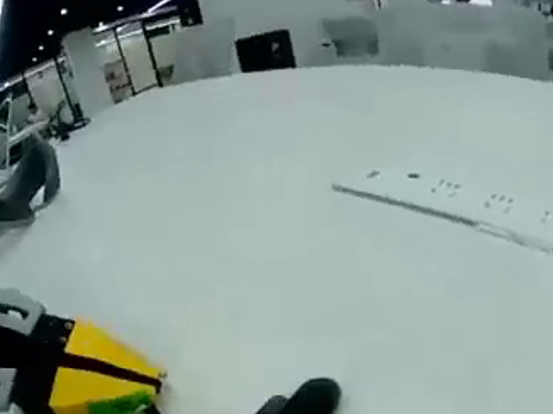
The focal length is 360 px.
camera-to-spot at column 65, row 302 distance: 233 millimetres
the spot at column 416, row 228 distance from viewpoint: 218 millimetres
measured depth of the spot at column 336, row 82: 679 millimetres
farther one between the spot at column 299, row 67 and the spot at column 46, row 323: the spot at column 299, row 67
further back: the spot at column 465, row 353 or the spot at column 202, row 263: the spot at column 202, row 263
